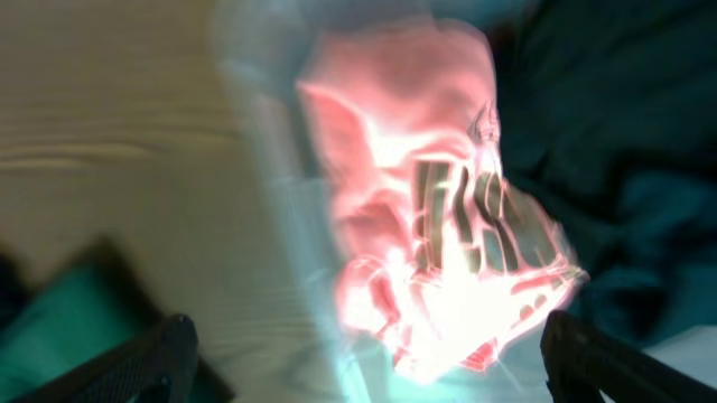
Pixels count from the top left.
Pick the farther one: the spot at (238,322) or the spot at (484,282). The spot at (238,322).
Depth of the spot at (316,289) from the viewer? 32.4 cm.
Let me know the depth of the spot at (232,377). 33.3 cm.
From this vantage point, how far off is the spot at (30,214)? 31.5 cm.
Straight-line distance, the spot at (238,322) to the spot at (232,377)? 5.4 cm.
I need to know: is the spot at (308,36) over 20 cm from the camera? Yes.
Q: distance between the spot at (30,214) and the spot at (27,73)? 12.0 cm.
